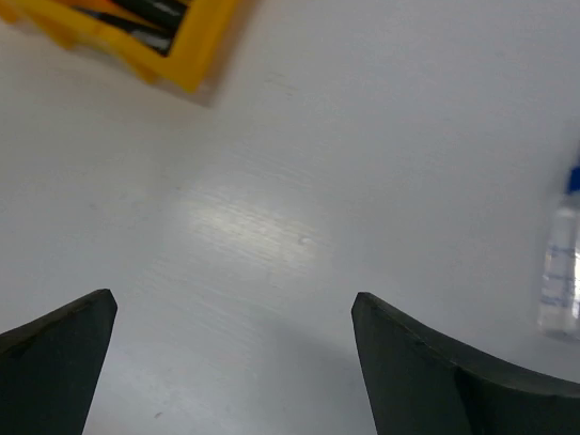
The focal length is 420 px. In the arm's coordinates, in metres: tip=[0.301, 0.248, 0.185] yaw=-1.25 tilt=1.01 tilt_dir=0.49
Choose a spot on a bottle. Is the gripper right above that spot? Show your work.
Bottle: pixel (560, 301)
Going straight down, the gripper lands at: (297, 300)
Gap right in the image ≈ 0.171 m
Gap up in the image ≈ 0.000 m
Image right, in the arm's axes = (cos(yaw), sin(yaw)) = (cos(-1.25), sin(-1.25)) = (0.315, -0.949)
Image up, in the arm's axes = (-sin(yaw), cos(yaw)) = (0.949, 0.315)
Move = gap right · image right + gap up · image up = 0.171 · (0.315, -0.949) + 0.000 · (0.949, 0.315) = (0.054, -0.162) m
New position = tip + move = (0.301, 0.248) + (0.054, -0.162) = (0.355, 0.086) m
Distance to move = √(0.054² + (-0.162)²) = 0.171 m
Lined up (within 0.02 m)? 0.171 ≥ 0.02, so no
